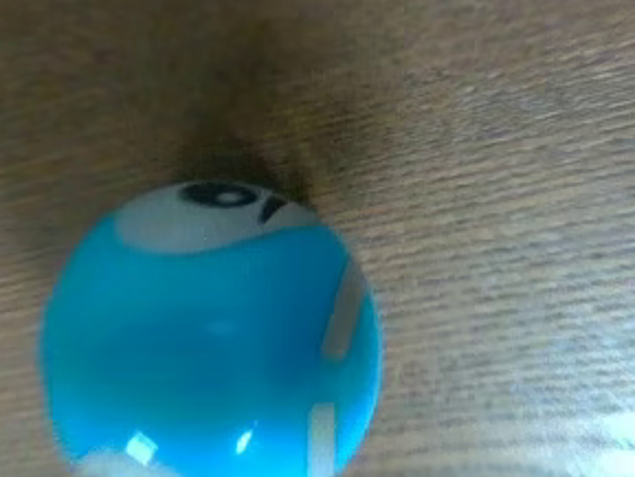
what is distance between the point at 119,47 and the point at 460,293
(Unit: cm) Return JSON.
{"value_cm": 8.8}
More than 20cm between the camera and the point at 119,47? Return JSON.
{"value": false}
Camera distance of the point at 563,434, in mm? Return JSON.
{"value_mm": 164}
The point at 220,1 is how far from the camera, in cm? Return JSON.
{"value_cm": 14.2}
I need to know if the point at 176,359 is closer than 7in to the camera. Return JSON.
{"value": true}
